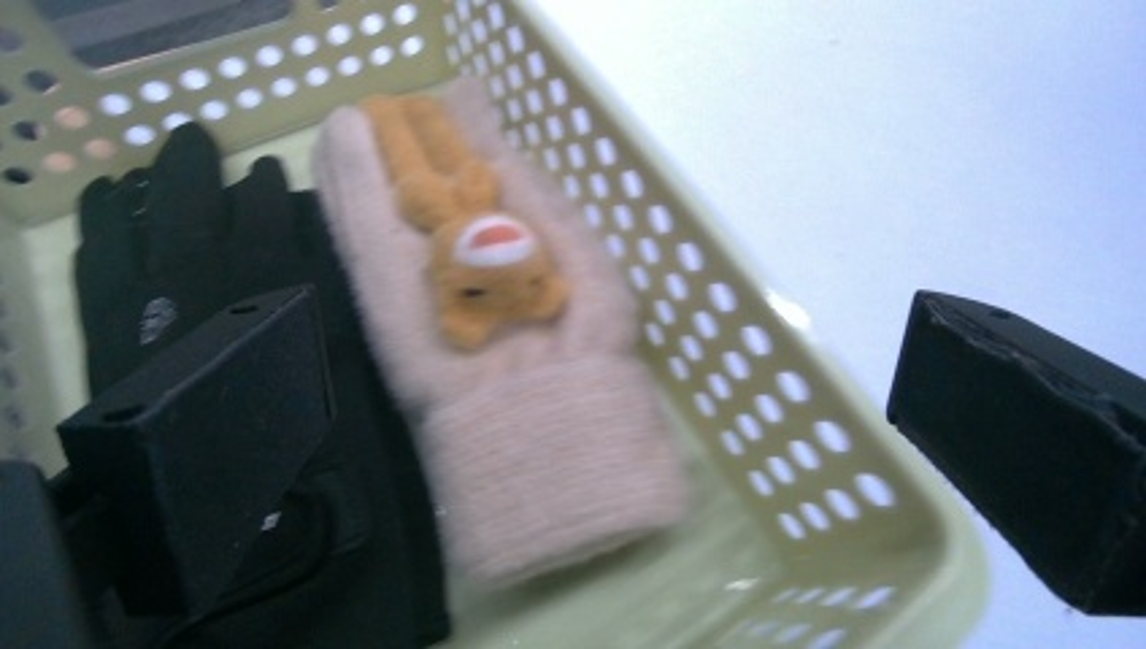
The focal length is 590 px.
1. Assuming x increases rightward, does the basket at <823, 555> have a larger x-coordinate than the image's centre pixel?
Yes
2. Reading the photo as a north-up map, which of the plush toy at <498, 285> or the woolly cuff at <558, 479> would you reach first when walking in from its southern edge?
The woolly cuff
